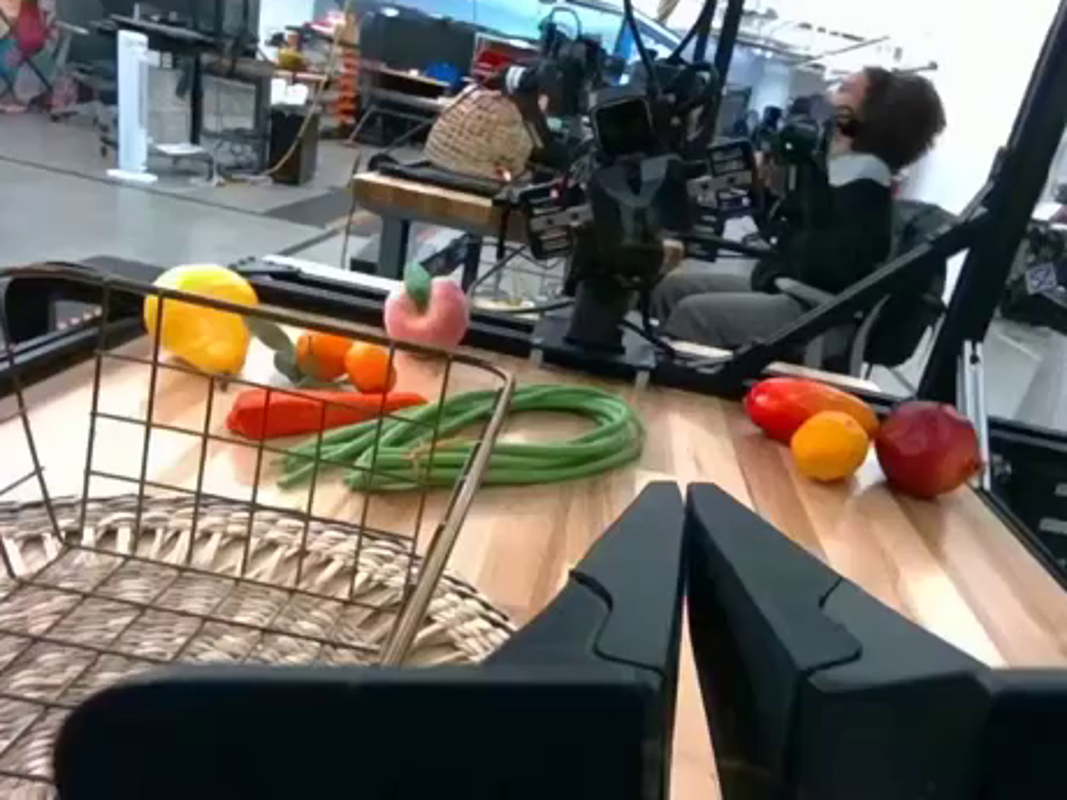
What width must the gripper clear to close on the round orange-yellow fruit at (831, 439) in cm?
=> 6.3 cm
